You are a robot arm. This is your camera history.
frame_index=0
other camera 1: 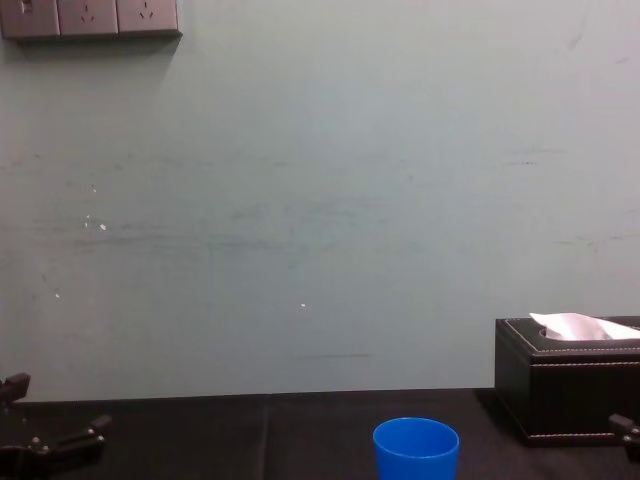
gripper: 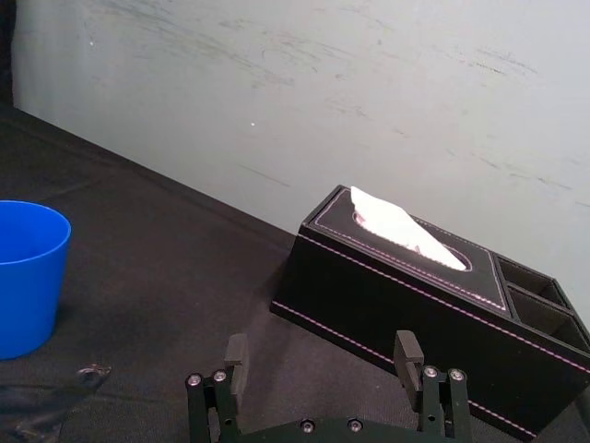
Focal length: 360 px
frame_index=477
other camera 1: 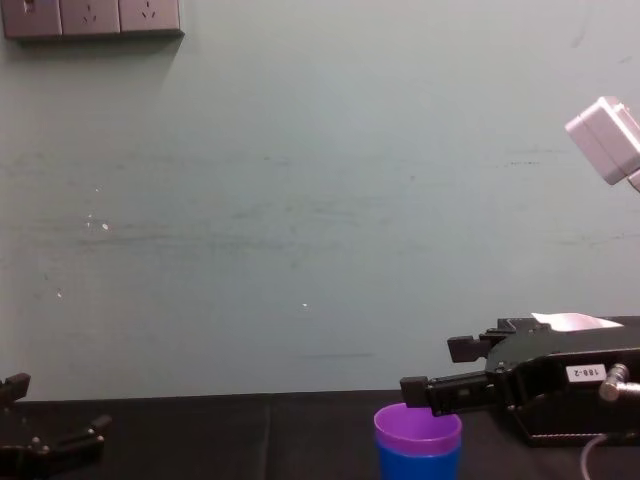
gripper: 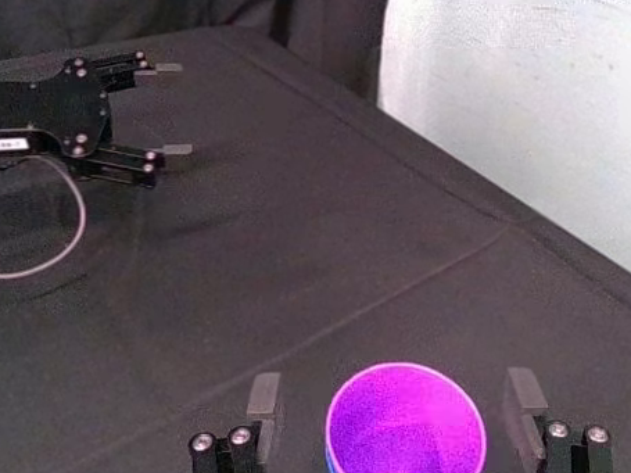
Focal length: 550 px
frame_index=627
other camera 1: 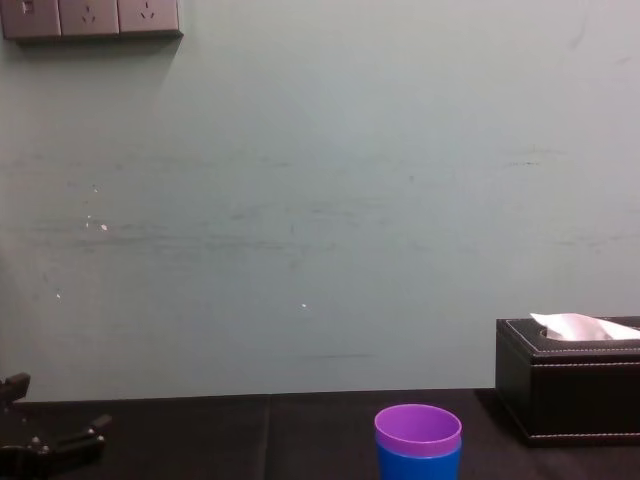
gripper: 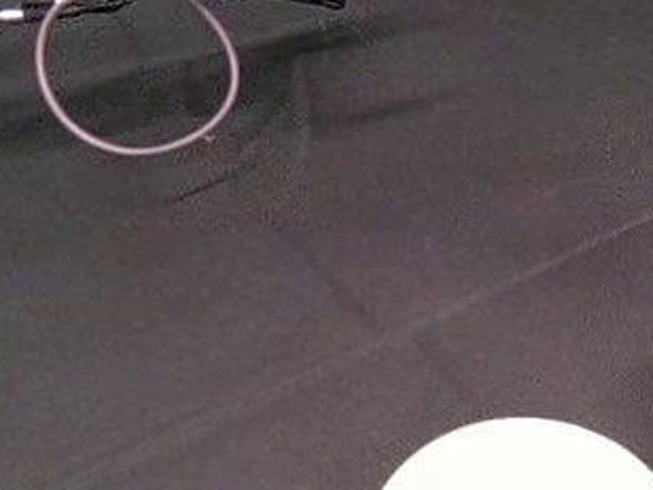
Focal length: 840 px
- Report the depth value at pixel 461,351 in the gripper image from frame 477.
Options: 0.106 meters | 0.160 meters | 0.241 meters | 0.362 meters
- 0.362 meters
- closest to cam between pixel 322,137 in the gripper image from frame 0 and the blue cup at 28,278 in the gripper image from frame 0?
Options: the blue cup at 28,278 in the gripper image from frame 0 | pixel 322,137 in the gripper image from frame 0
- the blue cup at 28,278 in the gripper image from frame 0
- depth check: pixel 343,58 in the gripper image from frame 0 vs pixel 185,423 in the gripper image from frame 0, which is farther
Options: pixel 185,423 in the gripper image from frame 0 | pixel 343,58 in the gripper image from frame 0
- pixel 343,58 in the gripper image from frame 0
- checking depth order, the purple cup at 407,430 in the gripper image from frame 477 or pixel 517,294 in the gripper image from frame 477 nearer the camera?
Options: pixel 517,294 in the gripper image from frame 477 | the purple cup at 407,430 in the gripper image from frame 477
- the purple cup at 407,430 in the gripper image from frame 477
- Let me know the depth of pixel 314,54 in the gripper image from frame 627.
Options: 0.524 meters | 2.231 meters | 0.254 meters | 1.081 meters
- 0.524 meters
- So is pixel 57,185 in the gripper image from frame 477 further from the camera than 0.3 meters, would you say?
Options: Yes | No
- Yes
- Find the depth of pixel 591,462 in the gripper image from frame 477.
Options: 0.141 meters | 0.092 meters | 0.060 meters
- 0.141 meters
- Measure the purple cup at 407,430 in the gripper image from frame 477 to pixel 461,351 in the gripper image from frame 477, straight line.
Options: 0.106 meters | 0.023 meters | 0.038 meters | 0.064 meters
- 0.106 meters
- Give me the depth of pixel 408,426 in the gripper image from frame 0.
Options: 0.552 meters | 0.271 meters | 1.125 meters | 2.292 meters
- 0.271 meters
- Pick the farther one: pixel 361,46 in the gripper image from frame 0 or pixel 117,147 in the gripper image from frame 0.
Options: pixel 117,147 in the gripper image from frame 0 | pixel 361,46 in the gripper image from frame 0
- pixel 117,147 in the gripper image from frame 0
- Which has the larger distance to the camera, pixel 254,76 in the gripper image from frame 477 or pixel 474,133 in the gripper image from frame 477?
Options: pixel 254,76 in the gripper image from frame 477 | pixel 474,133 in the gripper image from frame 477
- pixel 474,133 in the gripper image from frame 477
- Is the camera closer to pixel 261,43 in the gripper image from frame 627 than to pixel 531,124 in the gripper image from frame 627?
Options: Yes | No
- No
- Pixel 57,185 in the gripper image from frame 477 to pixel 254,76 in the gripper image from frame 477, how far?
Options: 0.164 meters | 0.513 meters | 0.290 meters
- 0.290 meters
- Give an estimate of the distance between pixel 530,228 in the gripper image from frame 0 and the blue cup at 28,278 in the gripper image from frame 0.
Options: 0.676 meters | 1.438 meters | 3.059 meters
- 0.676 meters
